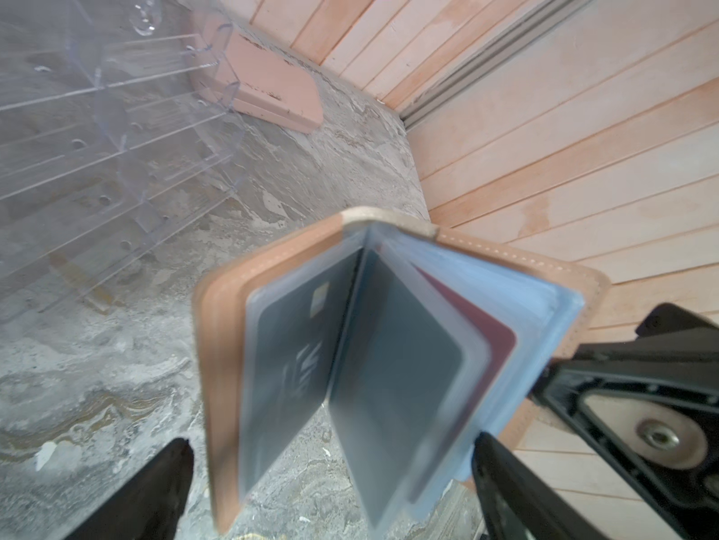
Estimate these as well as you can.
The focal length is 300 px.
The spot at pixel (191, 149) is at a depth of 26.1 cm.
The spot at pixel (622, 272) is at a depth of 55.2 cm.
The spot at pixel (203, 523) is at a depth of 19.8 cm.
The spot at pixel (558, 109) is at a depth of 57.7 cm.
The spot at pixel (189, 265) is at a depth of 23.4 cm.
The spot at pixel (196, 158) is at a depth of 26.2 cm.
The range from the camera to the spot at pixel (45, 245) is 16.8 cm.
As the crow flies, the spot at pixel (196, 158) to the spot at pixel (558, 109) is 61.2 cm.
